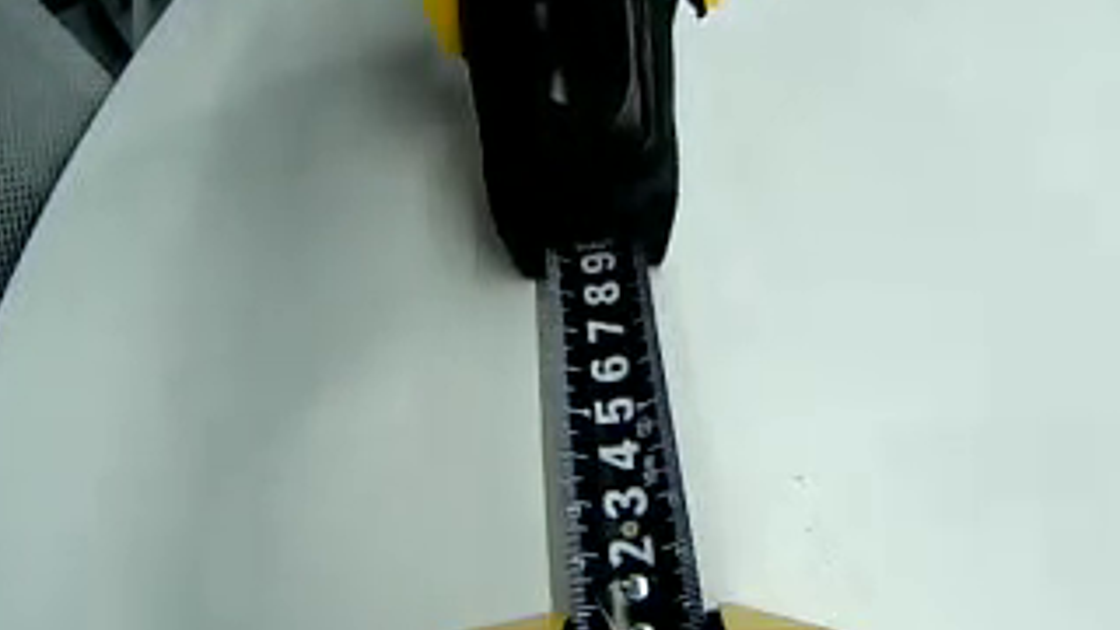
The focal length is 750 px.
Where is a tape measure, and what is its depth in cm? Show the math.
Position in the image: (617, 484)
Edge pixels: (553, 470), (674, 452)
Span in pixels = √((674 - 553)² + (470 - 452)²) = 122 px
Real span ≈ 2.3 cm
Distance = focal length × real span / span in pixels = 750 × 2.3 / 122 = 14.1 cm
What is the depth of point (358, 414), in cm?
15.9
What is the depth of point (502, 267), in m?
0.184
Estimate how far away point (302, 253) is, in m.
0.191
